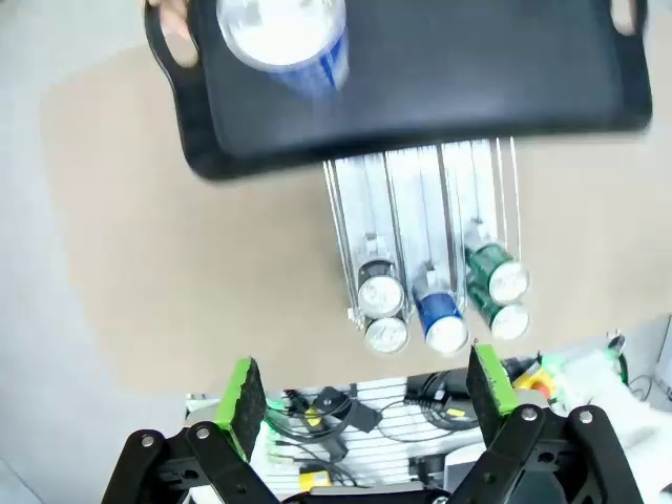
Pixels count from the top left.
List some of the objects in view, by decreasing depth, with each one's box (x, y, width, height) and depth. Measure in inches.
black can: [365, 316, 43, 38]; 17.3 in
black can: [358, 258, 47, 61]; 16.8 in
blue white can: [413, 268, 56, 87]; 16.3 in
green can: [467, 275, 63, 65]; 16.2 in
green can: [466, 243, 64, 63]; 15.6 in

